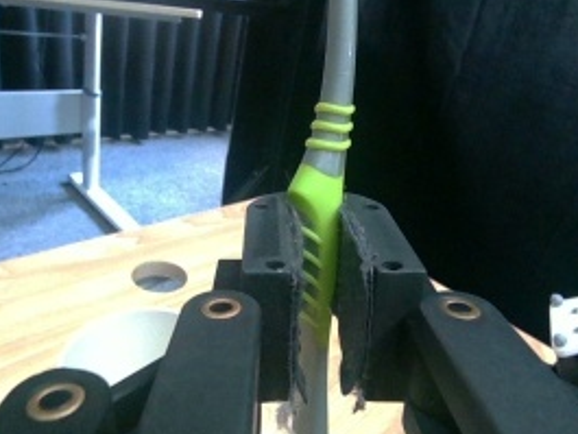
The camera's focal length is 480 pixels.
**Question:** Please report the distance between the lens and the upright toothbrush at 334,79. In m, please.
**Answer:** 0.10 metres

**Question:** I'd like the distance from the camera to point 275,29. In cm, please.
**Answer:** 135 centimetres

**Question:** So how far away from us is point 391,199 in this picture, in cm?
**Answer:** 142 centimetres

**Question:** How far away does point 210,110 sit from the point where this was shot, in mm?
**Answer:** 2683 millimetres

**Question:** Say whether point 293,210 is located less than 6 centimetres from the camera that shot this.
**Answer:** no

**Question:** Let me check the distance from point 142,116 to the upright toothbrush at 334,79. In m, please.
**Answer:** 2.44 metres

